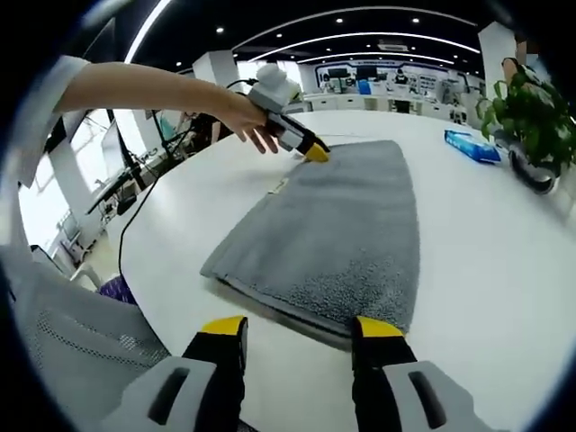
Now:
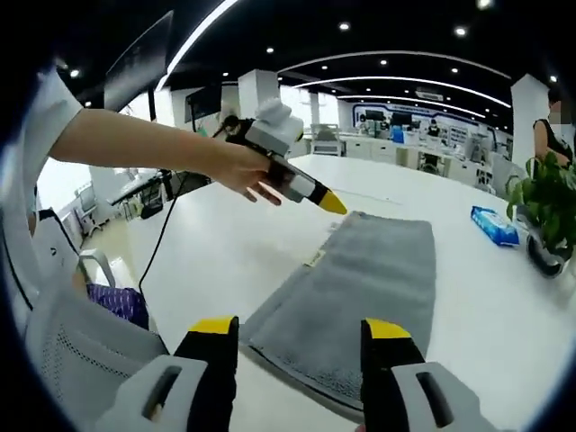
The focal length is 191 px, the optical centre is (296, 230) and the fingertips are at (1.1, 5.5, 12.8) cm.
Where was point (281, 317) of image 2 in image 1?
[246, 242]
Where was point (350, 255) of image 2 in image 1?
[314, 177]
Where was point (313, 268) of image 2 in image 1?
[278, 194]
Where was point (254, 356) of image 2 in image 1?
[218, 288]
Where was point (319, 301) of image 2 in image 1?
[285, 222]
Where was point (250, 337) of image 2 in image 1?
[214, 267]
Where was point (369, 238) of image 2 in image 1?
[333, 161]
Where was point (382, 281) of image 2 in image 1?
[351, 192]
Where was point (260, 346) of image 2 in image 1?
[224, 275]
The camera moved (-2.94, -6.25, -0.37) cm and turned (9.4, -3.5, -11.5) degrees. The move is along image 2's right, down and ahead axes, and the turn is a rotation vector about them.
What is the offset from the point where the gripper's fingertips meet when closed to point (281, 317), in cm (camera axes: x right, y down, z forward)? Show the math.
Match in image 1: (246, 242)
Lens distortion: too large to triangulate
Depth by eye ≈ 20.0 cm
Right of the camera ≈ -1.7 cm
Down from the camera ≈ 9.8 cm
Offset = (right, down, depth) - fingertips = (-1.7, 9.8, 20.0) - (1.1, 5.5, 12.8) = (-2.8, 4.3, 7.2) cm
Between the fingers? no
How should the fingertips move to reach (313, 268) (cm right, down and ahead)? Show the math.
Match in image 1: (278, 194)
Lens distortion: small
Corrected for the turn = (278, 194) rotated by (-9.4, 3.5, 11.5) degrees = (294, 224)
Disparity in y = 224 - 268 = -44 px
Pixels from centre = 224 - 230 = -6 px
Depth = (focal length * move down - pixels from centre * move ahead) / disparity = (191 * (-6.25) - (-6) * (-0.37)) / (-44) = (-1193.75 - 2.22) / (-44) = -1195.97 / (-44) = 27.2 cm
Right of the camera = (x - centre x) * depth / focal length = (313 - 296) * 27.2 / 191 = 2.4 cm
Down from the camera = (y - centre y) * depth / focal length = (268 - 230) * 27.2 / 191 = 5.4 cm
Offset = (right, down, depth) - fingertips = (2.4, 5.4, 27.2) - (1.1, 5.5, 12.8) = (1.3, -0.1, 14.4) cm
Between the fingers? no
